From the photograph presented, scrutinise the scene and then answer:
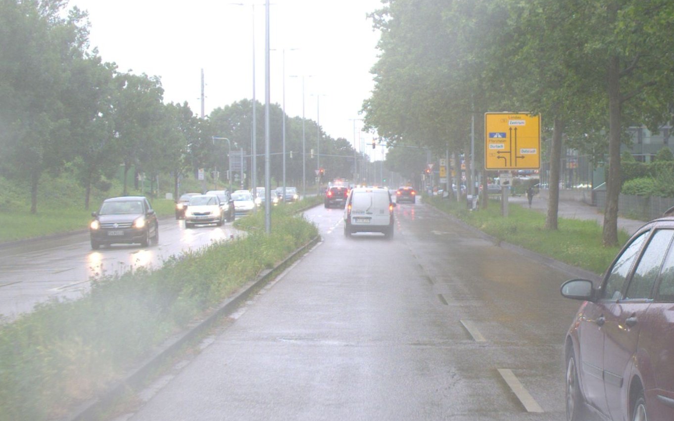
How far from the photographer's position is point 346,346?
55.7 feet

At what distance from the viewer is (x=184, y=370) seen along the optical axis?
14485 mm

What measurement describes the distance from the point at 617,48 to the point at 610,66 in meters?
4.44

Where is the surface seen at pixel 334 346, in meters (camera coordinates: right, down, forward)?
(-0.02, 1.34, 16.89)

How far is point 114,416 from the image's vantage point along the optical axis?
37.0 ft

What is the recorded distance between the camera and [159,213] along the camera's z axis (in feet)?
179

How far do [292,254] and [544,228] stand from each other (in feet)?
59.5

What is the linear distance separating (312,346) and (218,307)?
298 cm

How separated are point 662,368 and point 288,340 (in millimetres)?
10399

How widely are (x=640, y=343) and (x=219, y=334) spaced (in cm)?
1045

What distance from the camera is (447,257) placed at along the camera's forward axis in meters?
78.6

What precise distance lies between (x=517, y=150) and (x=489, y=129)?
62.8 inches

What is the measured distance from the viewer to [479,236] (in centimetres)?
7898

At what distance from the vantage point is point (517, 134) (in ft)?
258

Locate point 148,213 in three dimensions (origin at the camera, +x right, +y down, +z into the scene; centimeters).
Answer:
(-602, 10, 5428)

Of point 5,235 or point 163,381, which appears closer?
point 163,381

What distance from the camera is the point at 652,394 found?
25.0ft

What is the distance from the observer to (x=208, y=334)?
1724 centimetres

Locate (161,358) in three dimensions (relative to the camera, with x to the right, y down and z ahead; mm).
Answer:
(-1459, 1218, 14101)
